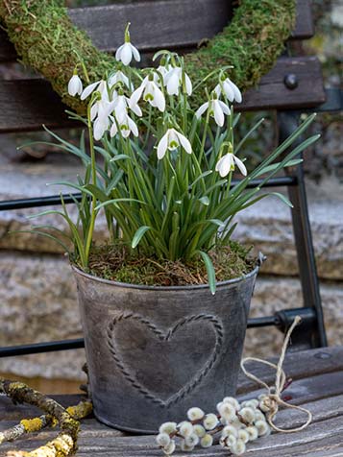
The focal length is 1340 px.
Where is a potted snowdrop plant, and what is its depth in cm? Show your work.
Position in the image: (161, 236)
Opposite edges: (153, 429), (167, 52)
Apparent size = sqrt((167 - 153)^2 + (429 - 52)^2) = 377 px
Real size ≈ 31.3 cm
Distance from the camera = focal length * real size / apparent size = 1340 * 31.3 / 377 = 111.3 cm
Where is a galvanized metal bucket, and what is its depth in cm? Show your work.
Position in the image: (161, 348)
Opposite edges: (88, 369), (246, 323)
Apparent size = sqrt((246 - 88)^2 + (369 - 323)^2) = 165 px
Real size ≈ 13.6 cm
Distance from the camera = focal length * real size / apparent size = 1340 * 13.6 / 165 = 110.4 cm
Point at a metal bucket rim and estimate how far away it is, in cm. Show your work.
Position in the image: (167, 287)
Opposite edges: (75, 272), (257, 272)
Apparent size = 257 - 75 = 182 px
Real size ≈ 15.1 cm
Distance from the camera = focal length * real size / apparent size = 1340 * 15.1 / 182 = 111.2 cm
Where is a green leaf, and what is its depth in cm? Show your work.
Position in the image: (208, 270)
Opposite edges: (203, 251), (214, 293)
Apparent size = sqrt((214 - 203)^2 + (293 - 251)^2) = 43 px
Real size ≈ 3.4 cm
Distance from the camera = focal length * real size / apparent size = 1340 * 3.4 / 43 = 106.0 cm
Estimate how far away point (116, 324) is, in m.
1.099
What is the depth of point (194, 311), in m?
1.087
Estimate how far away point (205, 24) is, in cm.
137.5
